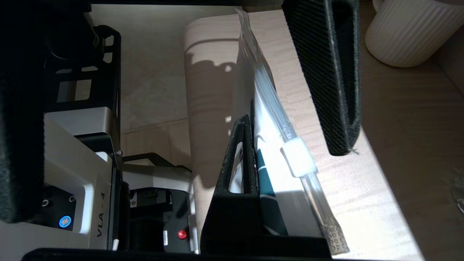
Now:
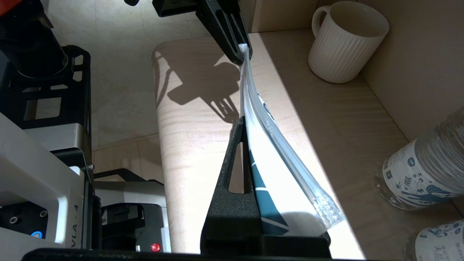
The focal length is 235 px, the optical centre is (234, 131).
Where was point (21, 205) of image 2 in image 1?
[52, 188]
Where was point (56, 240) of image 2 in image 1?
[81, 231]
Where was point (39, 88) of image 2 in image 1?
[70, 69]
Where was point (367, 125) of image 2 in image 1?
[440, 121]
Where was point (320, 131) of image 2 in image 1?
[379, 125]
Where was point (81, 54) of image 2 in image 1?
[112, 34]
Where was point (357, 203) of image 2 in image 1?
[429, 220]
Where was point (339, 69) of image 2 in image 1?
[408, 50]
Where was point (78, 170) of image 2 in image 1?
[105, 156]
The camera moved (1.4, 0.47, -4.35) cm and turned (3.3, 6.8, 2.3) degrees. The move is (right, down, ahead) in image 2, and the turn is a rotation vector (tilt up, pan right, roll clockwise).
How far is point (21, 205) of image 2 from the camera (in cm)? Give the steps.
Same point in image 1: (52, 188)
Lens distortion: small
Corrected for the turn = (52, 188) rotated by (-3.3, -6.8, -2.3) degrees = (2, 219)
Shift in x = 2 - 21 = -19 px
Pixels from centre = 2 - 234 = -232 px
Depth = (focal length · move right - pixels from centre · move ahead) / shift = (235 · 1.4 - (-232) · (-4.35)) / (-19) = (329 - 1009.2) / (-19) = -680.2 / (-19) = 35.8 cm
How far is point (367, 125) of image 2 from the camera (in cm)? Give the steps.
Same point in image 1: (440, 121)
Lens distortion: small
Corrected for the turn = (440, 121) rotated by (-3.3, -6.8, -2.3) degrees = (395, 128)
Shift in x = 395 - 367 = 28 px
Pixels from centre = 395 - 234 = 161 px
Depth = (focal length · move right - pixels from centre · move ahead) / shift = (235 · 1.4 - 161 · (-4.35)) / 28 = (329 - (-700.35)) / 28 = 1029.35 / 28 = 36.8 cm
